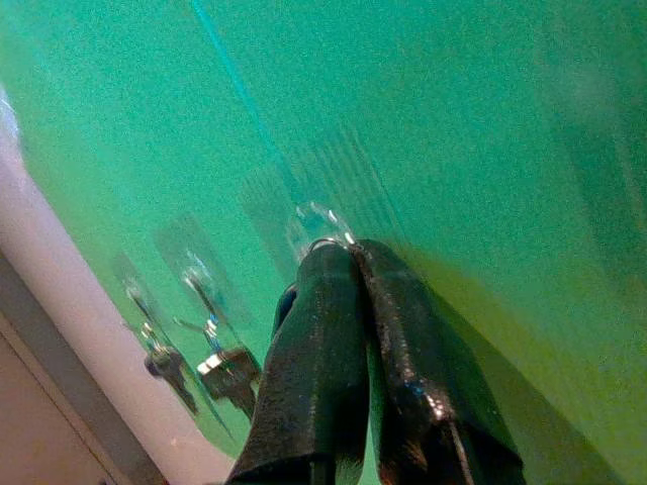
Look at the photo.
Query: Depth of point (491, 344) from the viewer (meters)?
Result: Around 0.097 m.
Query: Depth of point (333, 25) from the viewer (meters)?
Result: Around 0.084 m.
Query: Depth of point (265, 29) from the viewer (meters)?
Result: Around 0.095 m.
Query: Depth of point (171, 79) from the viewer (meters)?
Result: Around 0.127 m.
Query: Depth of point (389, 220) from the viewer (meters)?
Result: Around 0.099 m.
